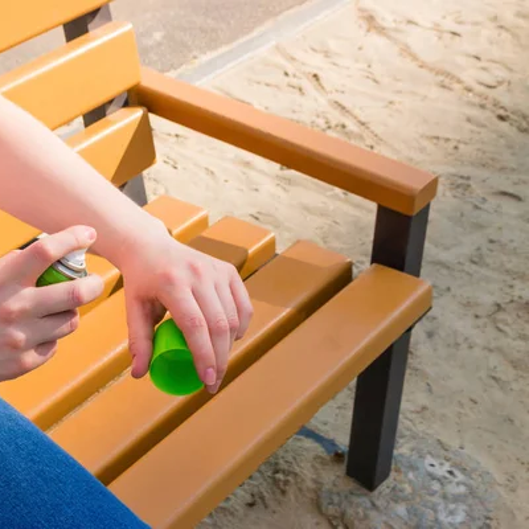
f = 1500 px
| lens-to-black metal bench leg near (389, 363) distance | 5.4 ft |
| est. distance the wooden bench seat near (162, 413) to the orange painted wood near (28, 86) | 1.4 ft |
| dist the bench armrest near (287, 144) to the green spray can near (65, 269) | 1.9 ft |
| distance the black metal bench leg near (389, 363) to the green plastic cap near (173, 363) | 1.4 ft |
